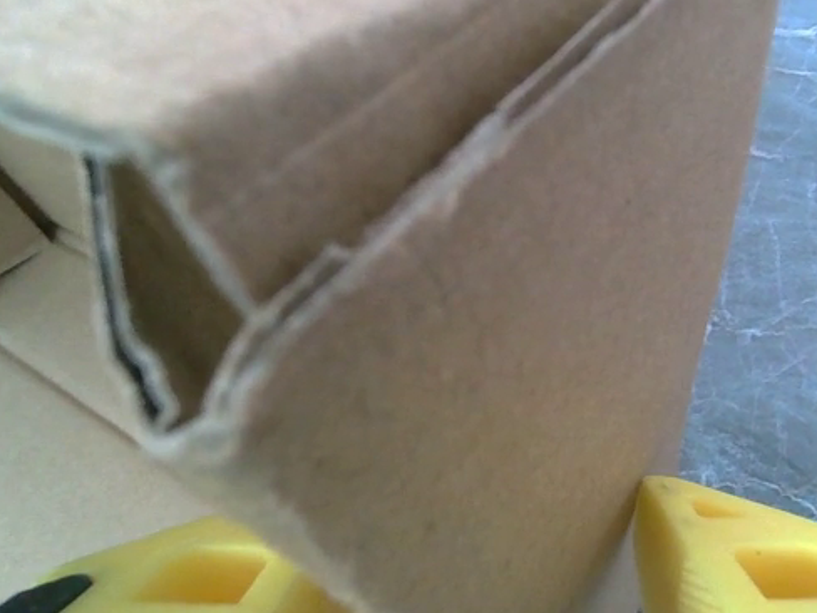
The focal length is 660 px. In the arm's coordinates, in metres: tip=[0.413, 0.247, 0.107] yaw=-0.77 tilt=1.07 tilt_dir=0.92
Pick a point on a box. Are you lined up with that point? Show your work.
Box: at (205, 126)
Where the gripper would land, going straight down: (503, 508)
Offset right in the image ≈ -0.001 m
Offset up in the image ≈ 0.003 m
Image right, in the arm's axes = (cos(yaw), sin(yaw)) = (cos(-0.77), sin(-0.77)) = (0.718, -0.696)
Image up, in the arm's axes = (-sin(yaw), cos(yaw)) = (0.696, 0.718)
Move = offset right × image right + offset up × image up = -0.001 × (0.718, -0.696) + 0.003 × (0.696, 0.718) = (0.001, 0.003) m
Target = tip + move = (0.413, 0.247) + (0.001, 0.003) = (0.414, 0.250) m
Distance to move = √(0.001² + 0.003²) = 0.003 m
Lined up (within 0.02 m)? 0.003 < 0.02, so yes
